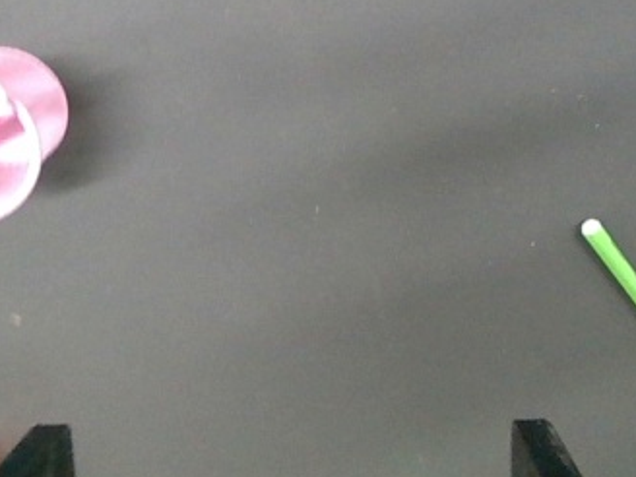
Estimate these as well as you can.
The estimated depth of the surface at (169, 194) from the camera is 538 mm.
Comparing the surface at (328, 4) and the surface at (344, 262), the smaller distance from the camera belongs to the surface at (328, 4).
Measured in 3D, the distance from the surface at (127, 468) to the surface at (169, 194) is 237 mm.
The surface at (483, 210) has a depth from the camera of 568 mm.
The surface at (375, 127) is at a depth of 534 mm.
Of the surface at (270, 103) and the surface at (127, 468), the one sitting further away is the surface at (127, 468).
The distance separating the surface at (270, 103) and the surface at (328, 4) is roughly 78 mm.
